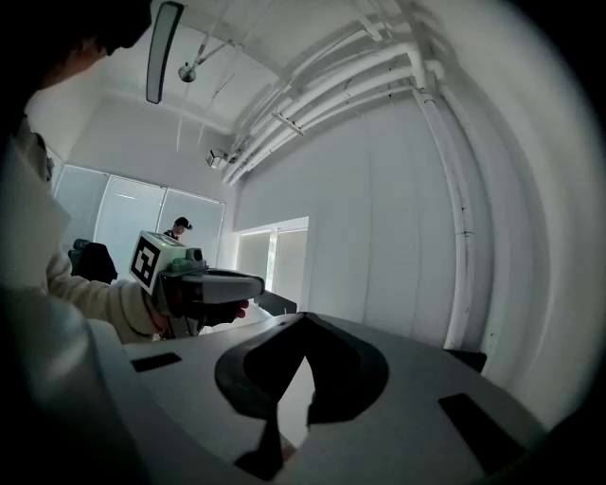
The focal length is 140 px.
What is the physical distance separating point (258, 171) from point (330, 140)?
67.50 inches

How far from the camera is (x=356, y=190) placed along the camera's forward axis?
1.049m

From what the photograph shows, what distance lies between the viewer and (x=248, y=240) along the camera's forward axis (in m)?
2.536

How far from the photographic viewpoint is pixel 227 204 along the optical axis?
9.198 ft

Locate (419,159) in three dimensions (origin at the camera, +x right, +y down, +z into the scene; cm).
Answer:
(77.6, -55.3, 73.4)

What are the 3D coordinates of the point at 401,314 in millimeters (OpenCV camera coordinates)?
(566, 431, 688)

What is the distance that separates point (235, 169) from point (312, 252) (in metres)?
2.201

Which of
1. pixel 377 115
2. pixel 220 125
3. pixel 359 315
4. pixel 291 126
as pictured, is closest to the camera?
pixel 359 315

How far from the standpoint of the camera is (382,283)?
810 millimetres

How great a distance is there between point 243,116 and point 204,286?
133.21 inches

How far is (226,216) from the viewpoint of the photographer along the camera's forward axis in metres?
2.780

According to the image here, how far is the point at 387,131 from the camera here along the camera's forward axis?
0.912 metres

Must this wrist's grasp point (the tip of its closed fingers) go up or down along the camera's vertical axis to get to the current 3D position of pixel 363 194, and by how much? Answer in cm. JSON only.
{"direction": "up", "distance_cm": 40.5}

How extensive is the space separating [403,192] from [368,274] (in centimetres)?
58.5

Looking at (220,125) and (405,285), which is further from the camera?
(220,125)

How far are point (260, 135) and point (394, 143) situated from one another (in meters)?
1.537

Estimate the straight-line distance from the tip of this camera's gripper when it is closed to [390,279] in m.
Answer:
0.875

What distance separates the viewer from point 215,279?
158 mm

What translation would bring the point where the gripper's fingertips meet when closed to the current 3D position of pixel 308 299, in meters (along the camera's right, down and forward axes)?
(0.033, 0.438, 1.042)

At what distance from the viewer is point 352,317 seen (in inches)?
34.98

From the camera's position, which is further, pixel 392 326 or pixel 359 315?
pixel 359 315

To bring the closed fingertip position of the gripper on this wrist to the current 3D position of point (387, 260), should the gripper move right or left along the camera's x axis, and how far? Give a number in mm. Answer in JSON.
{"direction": "right", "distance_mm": 521}

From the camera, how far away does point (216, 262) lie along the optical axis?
8.440ft

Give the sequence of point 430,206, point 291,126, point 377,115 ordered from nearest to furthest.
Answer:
point 430,206 < point 377,115 < point 291,126

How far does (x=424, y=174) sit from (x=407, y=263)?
1.918 feet

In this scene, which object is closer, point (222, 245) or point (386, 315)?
point (386, 315)

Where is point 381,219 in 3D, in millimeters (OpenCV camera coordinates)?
(510, -148, 888)
